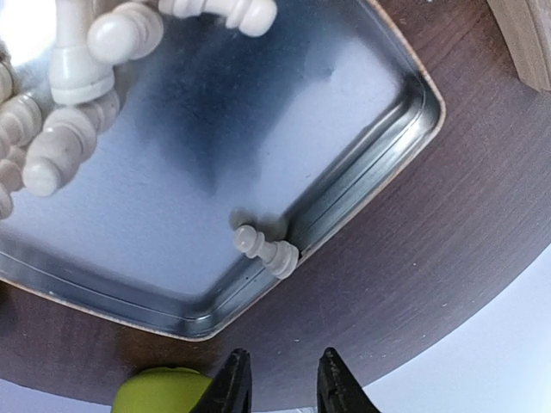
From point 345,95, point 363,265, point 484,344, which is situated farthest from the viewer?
point 484,344

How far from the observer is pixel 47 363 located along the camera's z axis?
168mm

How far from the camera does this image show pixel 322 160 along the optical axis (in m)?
0.110

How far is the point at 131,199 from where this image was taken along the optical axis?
0.099 m

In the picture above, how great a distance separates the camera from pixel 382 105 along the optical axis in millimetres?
99

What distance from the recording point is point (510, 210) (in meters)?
0.184

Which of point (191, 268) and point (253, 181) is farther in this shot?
point (191, 268)

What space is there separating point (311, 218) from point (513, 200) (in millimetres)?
176

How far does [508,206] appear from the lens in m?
0.178

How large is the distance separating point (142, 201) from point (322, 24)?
87mm

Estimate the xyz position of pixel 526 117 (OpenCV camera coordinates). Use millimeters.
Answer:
(145, -51, 124)

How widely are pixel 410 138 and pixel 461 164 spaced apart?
0.054m

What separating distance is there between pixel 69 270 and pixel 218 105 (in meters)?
0.105

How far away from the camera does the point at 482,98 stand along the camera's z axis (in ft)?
0.357

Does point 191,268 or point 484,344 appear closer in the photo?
point 191,268

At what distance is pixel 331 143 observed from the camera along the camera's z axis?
10.6 centimetres

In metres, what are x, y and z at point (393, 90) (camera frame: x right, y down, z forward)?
(0.041, -0.042, 0.096)

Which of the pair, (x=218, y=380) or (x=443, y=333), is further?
(x=443, y=333)

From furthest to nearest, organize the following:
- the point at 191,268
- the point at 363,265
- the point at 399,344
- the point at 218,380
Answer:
1. the point at 399,344
2. the point at 363,265
3. the point at 191,268
4. the point at 218,380

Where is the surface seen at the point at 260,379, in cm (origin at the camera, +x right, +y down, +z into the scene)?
(-2.0, 18.0, 26.3)

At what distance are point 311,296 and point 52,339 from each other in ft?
0.602

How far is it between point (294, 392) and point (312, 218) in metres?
0.326

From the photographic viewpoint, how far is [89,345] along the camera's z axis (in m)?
0.158
